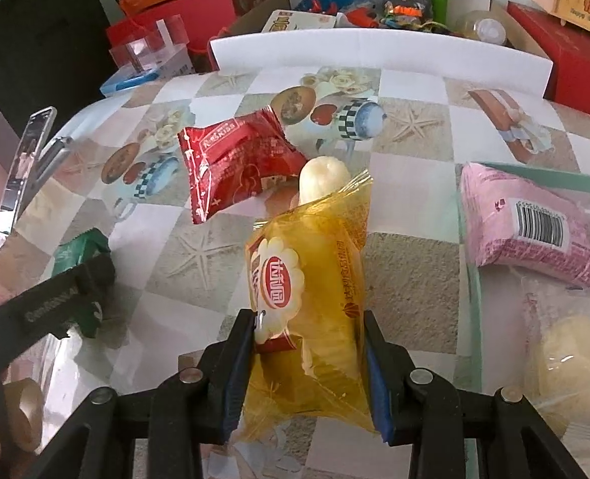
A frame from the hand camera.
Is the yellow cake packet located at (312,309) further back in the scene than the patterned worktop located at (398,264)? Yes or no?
no
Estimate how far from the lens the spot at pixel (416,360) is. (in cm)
14 centimeters
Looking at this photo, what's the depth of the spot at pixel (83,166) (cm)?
26 centimeters
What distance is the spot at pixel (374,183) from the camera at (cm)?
20 centimeters
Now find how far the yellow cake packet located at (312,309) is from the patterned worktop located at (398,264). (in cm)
8 centimeters
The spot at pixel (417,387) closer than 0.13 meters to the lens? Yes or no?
yes
